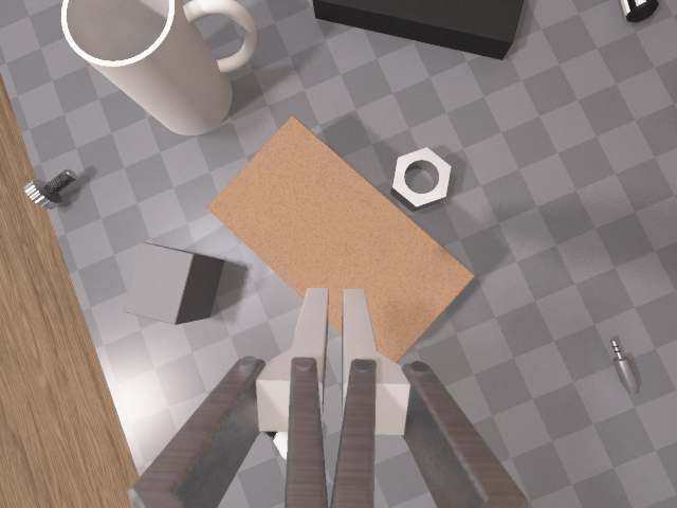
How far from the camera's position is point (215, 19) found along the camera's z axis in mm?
313

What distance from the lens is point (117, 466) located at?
118.3 cm

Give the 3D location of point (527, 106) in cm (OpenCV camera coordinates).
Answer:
(14.6, -11.4, 29.3)

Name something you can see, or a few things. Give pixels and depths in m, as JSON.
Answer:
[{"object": "plug", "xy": [625, 370], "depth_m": 0.264}, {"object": "mug", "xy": [170, 65], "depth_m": 0.225}, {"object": "box", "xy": [340, 237], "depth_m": 0.241}, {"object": "block", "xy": [172, 285], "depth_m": 0.238}, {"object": "nut", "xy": [427, 165], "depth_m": 0.280}, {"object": "bolt", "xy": [50, 189], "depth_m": 0.291}]

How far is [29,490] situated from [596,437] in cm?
160.0

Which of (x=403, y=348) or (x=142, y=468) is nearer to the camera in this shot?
(x=403, y=348)

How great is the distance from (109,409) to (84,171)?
1.173 metres

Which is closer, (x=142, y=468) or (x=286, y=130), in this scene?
(x=286, y=130)

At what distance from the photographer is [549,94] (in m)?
0.293

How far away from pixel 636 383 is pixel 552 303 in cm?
7.4

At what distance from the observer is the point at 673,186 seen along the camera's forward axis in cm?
28.2

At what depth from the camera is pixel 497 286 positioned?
0.282 metres

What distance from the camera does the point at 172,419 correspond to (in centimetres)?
28.6

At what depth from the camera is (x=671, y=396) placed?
10.60 inches

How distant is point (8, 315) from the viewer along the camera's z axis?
1.243 m

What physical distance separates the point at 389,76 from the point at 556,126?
0.134 meters

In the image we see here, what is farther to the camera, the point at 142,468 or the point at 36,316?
the point at 36,316

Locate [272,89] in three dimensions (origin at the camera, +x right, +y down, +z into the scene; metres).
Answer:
(-0.053, -0.132, 0.305)
